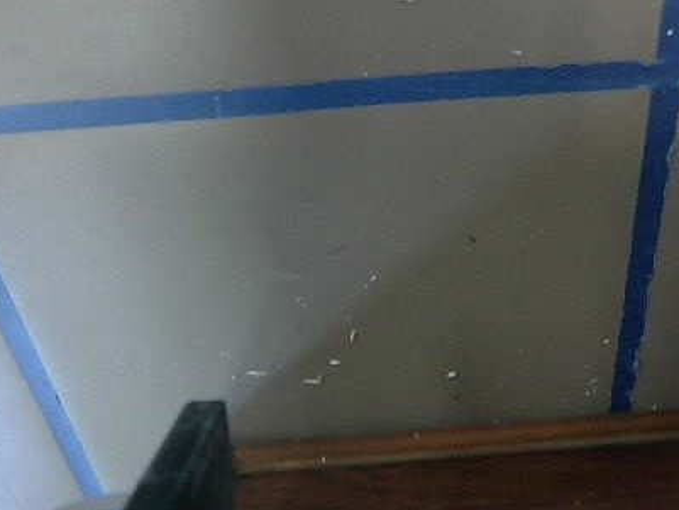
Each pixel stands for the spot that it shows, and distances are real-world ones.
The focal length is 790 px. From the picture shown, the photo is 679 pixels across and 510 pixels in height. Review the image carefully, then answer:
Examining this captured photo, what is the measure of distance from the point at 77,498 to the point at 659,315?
0.271m

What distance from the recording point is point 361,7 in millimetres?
229

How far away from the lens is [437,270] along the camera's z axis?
11.34 inches

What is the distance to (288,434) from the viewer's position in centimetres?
34.8

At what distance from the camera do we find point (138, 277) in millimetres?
297

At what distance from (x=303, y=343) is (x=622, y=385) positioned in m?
0.132

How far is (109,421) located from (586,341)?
201 millimetres

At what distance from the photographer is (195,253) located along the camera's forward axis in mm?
289

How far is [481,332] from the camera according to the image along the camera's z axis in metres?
0.307

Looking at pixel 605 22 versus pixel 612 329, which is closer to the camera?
pixel 605 22

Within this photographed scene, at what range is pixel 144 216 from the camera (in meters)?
0.280

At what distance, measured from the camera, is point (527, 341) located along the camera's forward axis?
0.308m

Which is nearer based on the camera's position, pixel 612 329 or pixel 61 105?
pixel 61 105

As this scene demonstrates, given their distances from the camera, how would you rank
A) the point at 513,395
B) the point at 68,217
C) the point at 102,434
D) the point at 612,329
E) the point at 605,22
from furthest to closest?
the point at 102,434, the point at 513,395, the point at 612,329, the point at 68,217, the point at 605,22

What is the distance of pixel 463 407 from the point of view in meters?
0.333

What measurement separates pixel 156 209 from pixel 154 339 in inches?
2.46

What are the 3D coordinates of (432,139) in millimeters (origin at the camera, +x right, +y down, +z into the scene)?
(30, -37, 255)

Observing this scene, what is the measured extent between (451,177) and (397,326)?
0.070 metres

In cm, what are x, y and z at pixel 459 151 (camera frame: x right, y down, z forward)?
(3.9, -3.4, 25.7)

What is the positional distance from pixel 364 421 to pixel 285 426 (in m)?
0.034

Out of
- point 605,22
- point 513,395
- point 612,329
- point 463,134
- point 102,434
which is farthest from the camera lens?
point 102,434

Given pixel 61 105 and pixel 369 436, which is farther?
pixel 369 436

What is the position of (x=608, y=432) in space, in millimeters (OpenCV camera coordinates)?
(111, 73, 322)
